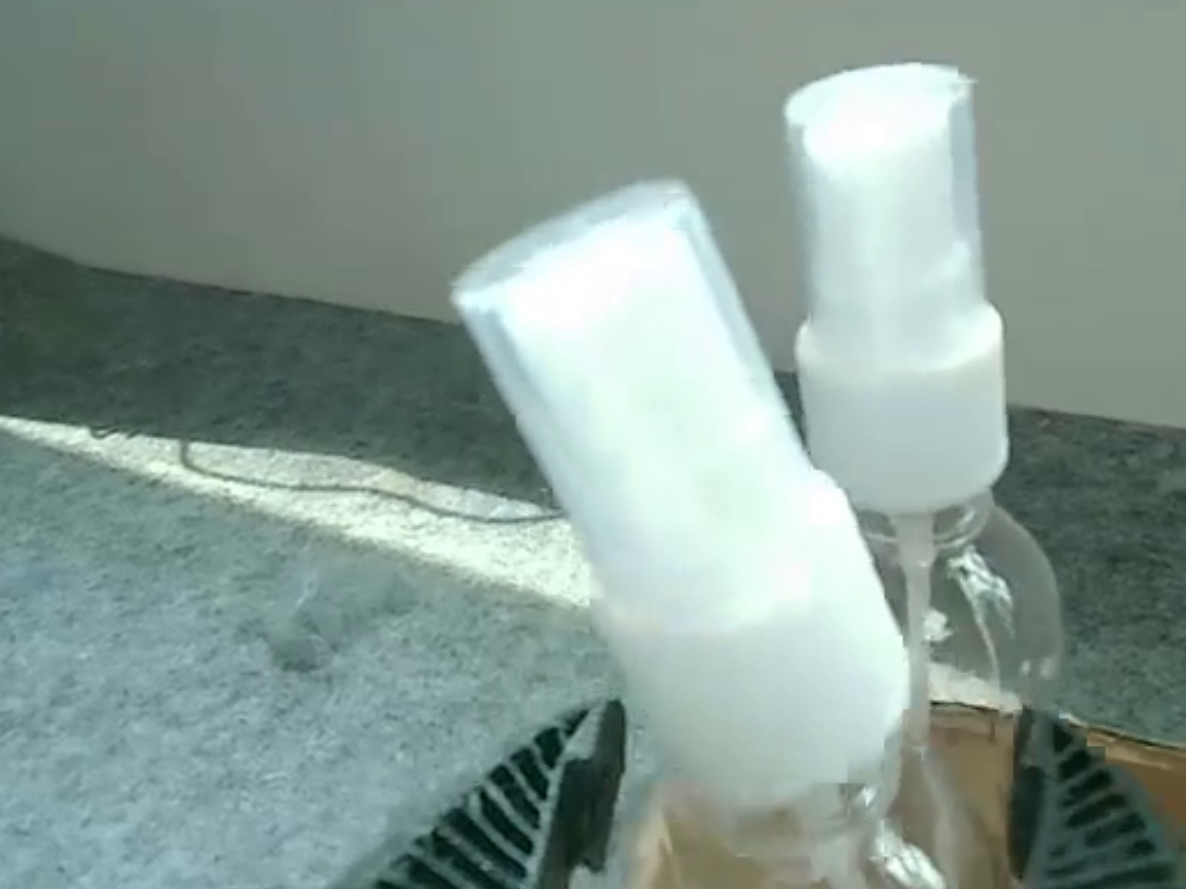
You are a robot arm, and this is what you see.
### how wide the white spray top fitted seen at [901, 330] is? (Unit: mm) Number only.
18

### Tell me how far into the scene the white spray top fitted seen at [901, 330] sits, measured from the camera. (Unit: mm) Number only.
101

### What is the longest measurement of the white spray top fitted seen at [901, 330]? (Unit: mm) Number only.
44

